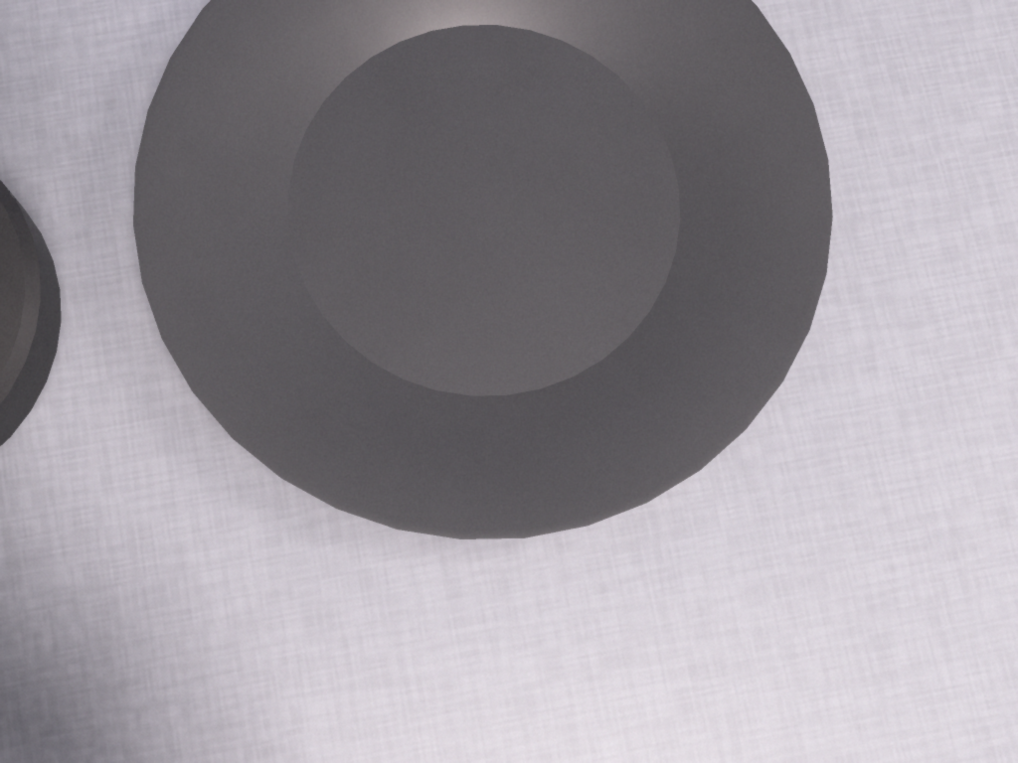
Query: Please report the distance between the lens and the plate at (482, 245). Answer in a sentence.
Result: Measured from the camera, the plate at (482, 245) is 53.9 centimeters away.
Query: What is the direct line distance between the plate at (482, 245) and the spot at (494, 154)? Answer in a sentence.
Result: Going straight from the plate at (482, 245) to the spot at (494, 154) covers 3.5 centimeters.
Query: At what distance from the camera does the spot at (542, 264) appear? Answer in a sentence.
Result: In camera coordinates, the spot at (542, 264) has a depth of 53.8 centimeters.
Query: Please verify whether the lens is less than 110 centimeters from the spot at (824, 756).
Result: Yep
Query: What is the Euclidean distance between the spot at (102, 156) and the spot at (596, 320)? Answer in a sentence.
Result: Taking depth into account, the spot at (102, 156) and the spot at (596, 320) are 18.9 centimeters apart.
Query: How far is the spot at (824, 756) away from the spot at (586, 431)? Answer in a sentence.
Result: distance from the spot at (824, 756) to the spot at (586, 431) is roughly 13.6 centimeters
